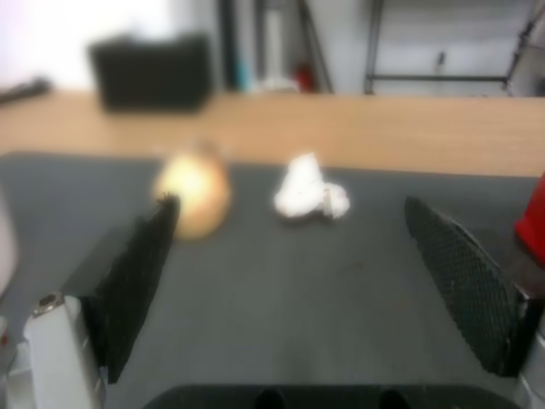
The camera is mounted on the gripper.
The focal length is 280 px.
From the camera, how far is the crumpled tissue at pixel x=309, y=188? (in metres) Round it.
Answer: 0.29 m
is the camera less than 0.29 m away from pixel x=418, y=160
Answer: Nope
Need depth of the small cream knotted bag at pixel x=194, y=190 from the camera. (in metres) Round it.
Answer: 0.27 m
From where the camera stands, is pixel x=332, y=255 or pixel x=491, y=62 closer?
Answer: Pixel x=332, y=255
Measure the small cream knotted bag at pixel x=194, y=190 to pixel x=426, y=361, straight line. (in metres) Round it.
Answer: 0.22 m
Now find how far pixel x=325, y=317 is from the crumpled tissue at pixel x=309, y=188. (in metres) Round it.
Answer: 0.11 m
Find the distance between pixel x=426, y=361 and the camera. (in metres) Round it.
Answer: 0.19 m
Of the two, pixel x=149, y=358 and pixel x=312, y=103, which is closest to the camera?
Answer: Pixel x=149, y=358
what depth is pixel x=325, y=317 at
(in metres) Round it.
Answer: 0.22 m
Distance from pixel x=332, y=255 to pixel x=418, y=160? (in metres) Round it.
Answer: 0.24 m
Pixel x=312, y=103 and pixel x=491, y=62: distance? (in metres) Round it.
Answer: 2.90 m
